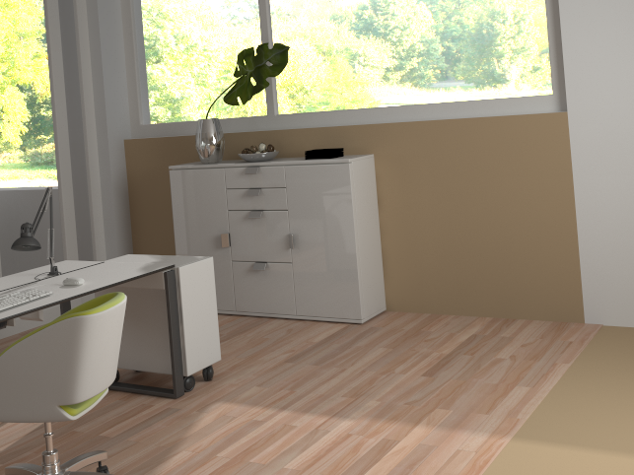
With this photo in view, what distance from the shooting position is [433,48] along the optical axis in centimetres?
579

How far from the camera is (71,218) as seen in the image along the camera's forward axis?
6745mm

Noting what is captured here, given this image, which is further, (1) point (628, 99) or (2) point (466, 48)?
(2) point (466, 48)

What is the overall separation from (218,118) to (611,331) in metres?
3.04

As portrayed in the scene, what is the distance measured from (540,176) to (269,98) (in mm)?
2114

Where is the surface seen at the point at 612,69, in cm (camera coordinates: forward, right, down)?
(515, 177, -100)

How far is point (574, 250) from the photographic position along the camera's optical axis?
18.0 ft

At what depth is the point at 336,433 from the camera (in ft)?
13.4

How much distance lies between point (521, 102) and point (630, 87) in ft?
2.27

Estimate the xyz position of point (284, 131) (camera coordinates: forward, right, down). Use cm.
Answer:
(634, -24, -78)

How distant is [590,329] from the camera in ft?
17.7

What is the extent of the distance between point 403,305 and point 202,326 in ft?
5.88

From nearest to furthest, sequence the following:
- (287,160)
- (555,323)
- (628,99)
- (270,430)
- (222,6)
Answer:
1. (270,430)
2. (628,99)
3. (555,323)
4. (287,160)
5. (222,6)

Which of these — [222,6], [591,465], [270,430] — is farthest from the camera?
[222,6]

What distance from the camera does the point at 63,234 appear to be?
6.70 metres

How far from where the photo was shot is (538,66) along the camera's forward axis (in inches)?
215

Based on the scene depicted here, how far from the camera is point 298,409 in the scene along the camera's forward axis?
4.41 meters

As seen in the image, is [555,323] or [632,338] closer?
[632,338]

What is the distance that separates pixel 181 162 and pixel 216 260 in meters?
0.96

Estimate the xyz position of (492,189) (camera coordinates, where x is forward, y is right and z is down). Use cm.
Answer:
(566, 113, -31)

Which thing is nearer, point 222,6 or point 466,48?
point 466,48

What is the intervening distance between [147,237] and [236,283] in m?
1.22

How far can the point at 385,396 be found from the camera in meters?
4.50
